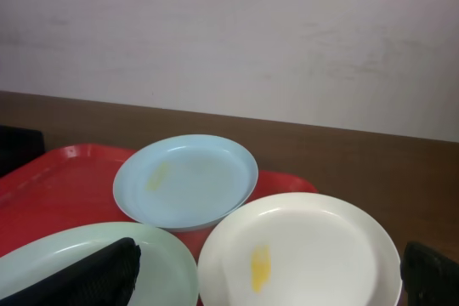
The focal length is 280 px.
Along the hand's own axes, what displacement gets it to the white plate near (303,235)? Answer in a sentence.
In the tool frame, the offset from the fingertips to the white plate near (303,235) is 3.7 cm to the right, 13.7 cm down and 16.6 cm forward.
